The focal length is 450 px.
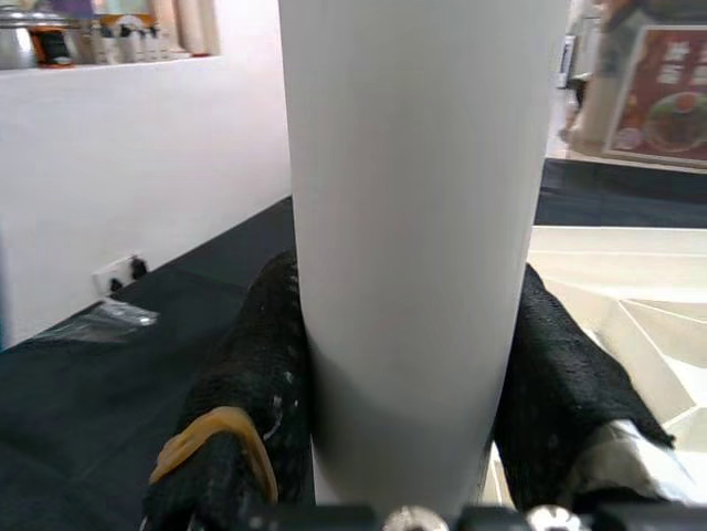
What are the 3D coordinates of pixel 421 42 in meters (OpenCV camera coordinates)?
(0.008, -0.024, 0.049)

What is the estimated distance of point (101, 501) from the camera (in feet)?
0.705

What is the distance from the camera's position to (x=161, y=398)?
10.86 inches

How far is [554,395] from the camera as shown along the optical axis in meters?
0.058

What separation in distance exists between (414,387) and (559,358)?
2.0 cm

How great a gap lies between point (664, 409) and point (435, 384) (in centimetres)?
24.5

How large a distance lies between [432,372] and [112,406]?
274 millimetres

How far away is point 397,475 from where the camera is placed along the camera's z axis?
0.230 ft

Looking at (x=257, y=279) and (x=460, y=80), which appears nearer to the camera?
(x=460, y=80)

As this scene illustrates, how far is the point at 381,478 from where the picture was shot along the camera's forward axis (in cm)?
7.1

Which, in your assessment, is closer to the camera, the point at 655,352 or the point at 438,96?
the point at 438,96

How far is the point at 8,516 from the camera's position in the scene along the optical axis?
21.1 centimetres

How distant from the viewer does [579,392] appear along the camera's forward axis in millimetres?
56

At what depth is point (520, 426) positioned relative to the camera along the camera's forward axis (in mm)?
66

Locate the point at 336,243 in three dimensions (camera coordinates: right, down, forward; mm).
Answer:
(-2, -2, 58)

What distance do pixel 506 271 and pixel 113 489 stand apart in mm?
241

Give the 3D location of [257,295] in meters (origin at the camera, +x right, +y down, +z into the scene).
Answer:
(-0.016, 0.006, 0.073)

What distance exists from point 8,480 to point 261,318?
25.1 centimetres

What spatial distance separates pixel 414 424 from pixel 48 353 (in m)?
0.345

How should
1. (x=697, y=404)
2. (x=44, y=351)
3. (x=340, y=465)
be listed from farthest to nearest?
(x=44, y=351)
(x=697, y=404)
(x=340, y=465)

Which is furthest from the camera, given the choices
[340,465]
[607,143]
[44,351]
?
[607,143]

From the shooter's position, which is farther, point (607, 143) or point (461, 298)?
point (607, 143)

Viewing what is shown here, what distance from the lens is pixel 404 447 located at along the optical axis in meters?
0.067
